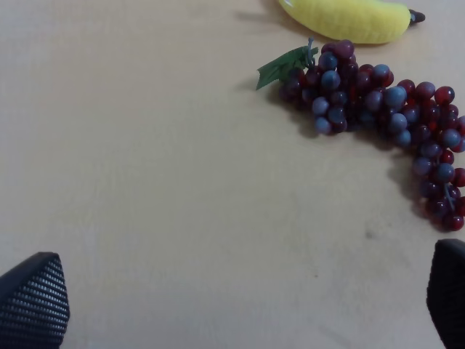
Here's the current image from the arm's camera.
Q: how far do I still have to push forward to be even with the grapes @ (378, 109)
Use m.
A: 0.317
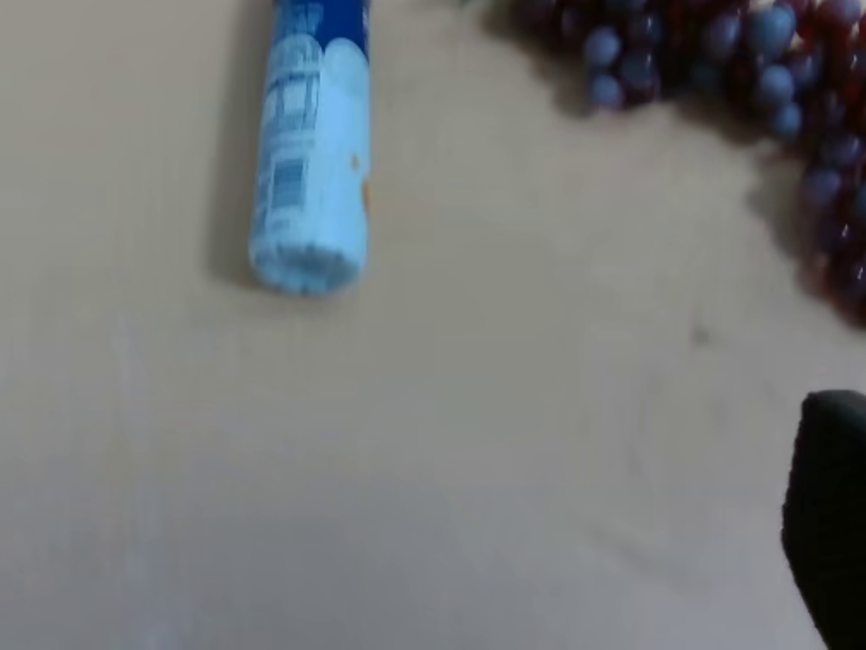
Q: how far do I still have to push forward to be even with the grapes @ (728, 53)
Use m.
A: 0.352
